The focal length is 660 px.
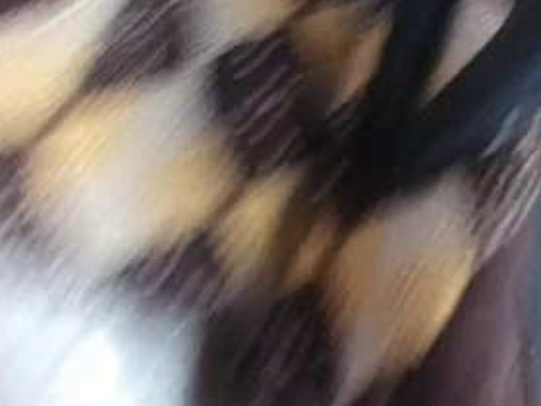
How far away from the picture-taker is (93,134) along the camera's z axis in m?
0.097

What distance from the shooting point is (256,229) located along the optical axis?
0.373 ft

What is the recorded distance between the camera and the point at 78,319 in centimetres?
9.3

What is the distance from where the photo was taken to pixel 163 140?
4.11 inches

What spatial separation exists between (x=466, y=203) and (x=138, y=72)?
0.055 metres

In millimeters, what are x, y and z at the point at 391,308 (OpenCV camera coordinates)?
(19, 17, 103)

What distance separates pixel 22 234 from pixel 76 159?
1.4 cm

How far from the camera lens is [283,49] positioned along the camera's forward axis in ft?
0.399

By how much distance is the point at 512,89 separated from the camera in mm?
92

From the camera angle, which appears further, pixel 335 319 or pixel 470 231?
pixel 335 319

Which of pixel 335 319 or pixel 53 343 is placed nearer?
pixel 53 343

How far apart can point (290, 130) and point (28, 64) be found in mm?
49

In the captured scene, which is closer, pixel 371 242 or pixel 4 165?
pixel 4 165

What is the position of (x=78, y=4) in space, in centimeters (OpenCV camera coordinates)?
(-3.0, -3.0, 9.7)

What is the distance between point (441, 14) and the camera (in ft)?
0.369

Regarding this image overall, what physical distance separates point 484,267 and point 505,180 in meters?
0.014

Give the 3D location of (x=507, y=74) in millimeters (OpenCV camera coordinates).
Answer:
(35, -19, 92)

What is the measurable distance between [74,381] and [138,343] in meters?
0.012

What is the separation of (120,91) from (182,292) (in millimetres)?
33

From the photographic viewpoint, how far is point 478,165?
0.318 ft

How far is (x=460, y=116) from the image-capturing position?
9.9 cm
